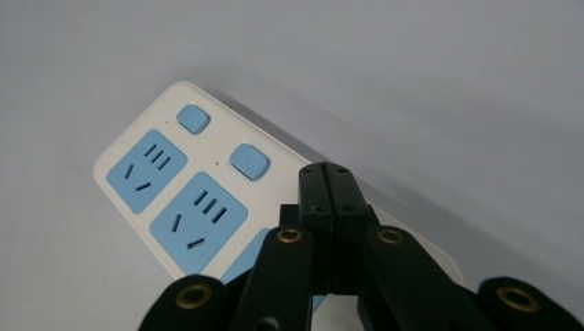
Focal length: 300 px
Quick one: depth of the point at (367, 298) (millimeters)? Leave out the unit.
70
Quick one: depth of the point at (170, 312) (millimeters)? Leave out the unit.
53
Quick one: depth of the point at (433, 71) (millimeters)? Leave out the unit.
160
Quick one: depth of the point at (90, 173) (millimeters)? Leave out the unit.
192
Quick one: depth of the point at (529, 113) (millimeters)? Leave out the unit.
139
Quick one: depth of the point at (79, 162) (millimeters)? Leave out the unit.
199
